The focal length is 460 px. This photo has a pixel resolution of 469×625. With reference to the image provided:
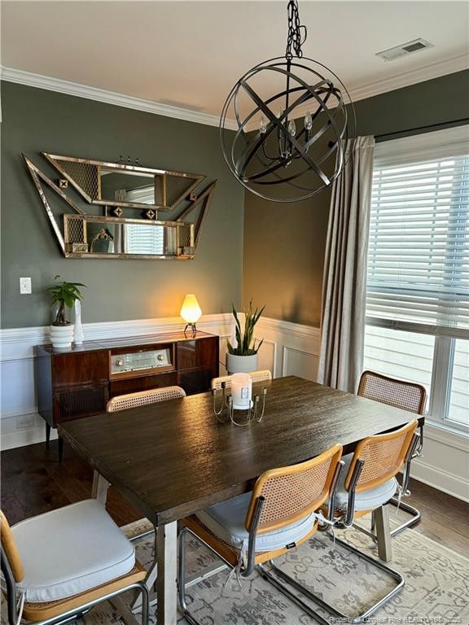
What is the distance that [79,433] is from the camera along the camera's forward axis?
1909 mm

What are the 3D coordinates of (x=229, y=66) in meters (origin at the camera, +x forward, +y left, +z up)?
(2.88, 0.03, 1.54)

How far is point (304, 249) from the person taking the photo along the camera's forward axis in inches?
151

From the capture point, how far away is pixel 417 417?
85.3 inches

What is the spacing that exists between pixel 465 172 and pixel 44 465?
3282mm

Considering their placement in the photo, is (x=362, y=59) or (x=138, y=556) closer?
(x=138, y=556)

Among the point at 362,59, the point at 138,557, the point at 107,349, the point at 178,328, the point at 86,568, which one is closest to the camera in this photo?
the point at 86,568

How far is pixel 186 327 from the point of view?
3.94m

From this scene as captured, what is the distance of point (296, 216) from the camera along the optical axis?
12.8 feet

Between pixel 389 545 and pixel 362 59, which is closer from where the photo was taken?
pixel 389 545

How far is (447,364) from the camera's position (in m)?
2.90

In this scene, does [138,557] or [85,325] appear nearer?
[138,557]

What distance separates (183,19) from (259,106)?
101cm

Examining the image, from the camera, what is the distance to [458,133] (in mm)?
2732

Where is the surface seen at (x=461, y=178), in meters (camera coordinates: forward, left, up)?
(2.77, -1.36, 0.81)

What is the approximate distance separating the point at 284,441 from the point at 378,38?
2.16 meters

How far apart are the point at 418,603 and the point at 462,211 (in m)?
2.10

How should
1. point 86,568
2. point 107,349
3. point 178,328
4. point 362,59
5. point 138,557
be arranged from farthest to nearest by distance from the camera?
1. point 178,328
2. point 107,349
3. point 362,59
4. point 138,557
5. point 86,568

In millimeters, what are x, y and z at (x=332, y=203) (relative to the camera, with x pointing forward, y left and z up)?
(3336, -711, 793)

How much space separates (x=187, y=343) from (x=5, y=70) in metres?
2.24

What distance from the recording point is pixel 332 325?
3381 millimetres

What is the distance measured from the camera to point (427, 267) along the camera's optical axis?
2965mm

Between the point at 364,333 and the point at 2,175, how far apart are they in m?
2.72
